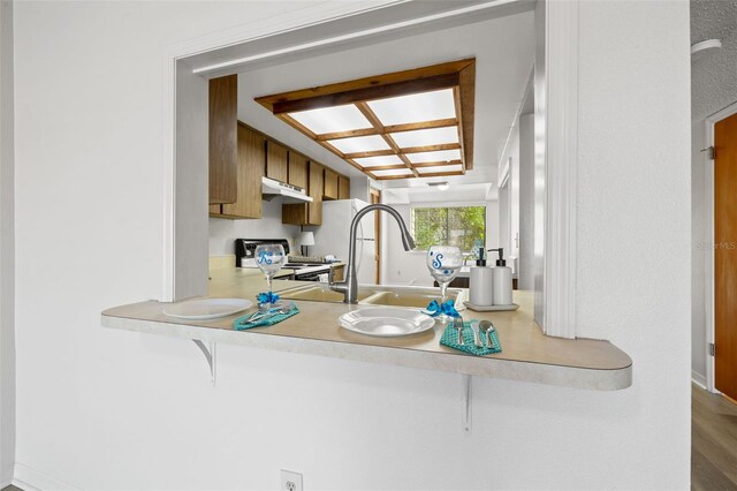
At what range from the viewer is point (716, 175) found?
2.61 meters

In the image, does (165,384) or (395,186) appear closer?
(165,384)

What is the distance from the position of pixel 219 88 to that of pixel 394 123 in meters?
1.35

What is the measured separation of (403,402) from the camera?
1.02 metres

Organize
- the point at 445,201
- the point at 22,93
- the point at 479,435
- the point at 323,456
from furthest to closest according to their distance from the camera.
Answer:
the point at 445,201 → the point at 22,93 → the point at 323,456 → the point at 479,435

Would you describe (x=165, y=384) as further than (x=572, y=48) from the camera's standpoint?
Yes

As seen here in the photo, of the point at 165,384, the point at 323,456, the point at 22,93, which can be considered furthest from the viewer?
the point at 22,93

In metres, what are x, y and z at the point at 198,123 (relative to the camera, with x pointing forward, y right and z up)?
(1.33, -0.69, 0.50)

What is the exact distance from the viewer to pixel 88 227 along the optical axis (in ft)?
4.60

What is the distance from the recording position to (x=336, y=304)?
1253 mm

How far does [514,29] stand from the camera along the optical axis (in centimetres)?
163

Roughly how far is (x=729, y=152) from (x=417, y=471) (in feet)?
10.8

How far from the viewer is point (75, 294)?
1445mm

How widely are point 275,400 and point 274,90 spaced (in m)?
2.02

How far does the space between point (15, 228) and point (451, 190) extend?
6.61 meters

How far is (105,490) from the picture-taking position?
4.66ft

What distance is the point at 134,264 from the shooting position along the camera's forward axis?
131 cm

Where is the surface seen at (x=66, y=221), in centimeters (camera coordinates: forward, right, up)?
(145, -135, 11)

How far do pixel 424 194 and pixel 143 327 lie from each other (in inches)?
269

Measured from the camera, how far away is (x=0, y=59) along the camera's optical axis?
1562mm

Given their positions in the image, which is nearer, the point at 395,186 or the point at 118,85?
the point at 118,85

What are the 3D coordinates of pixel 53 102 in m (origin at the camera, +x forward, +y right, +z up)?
(1.49, -1.44, 0.66)

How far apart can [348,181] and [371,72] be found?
12.1 feet
